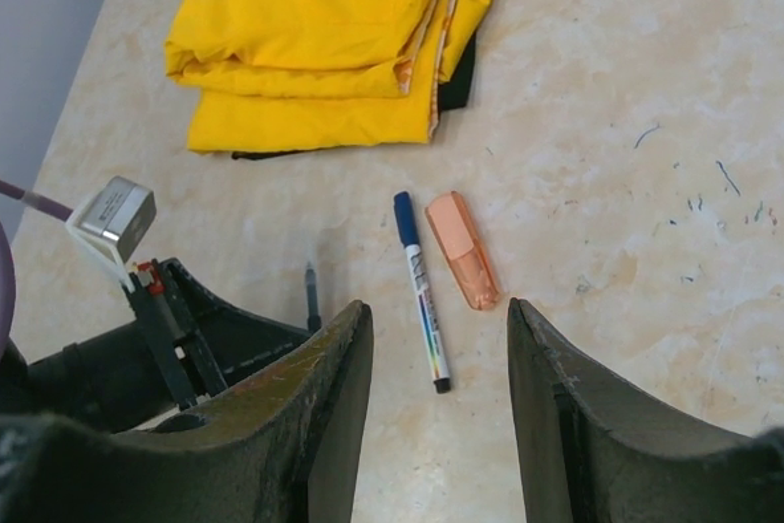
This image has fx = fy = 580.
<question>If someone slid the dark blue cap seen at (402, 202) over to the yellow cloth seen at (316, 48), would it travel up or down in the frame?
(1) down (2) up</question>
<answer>2</answer>
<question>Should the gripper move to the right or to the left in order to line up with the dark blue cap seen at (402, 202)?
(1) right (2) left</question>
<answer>2</answer>
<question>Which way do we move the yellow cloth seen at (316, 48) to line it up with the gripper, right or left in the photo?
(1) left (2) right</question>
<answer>2</answer>
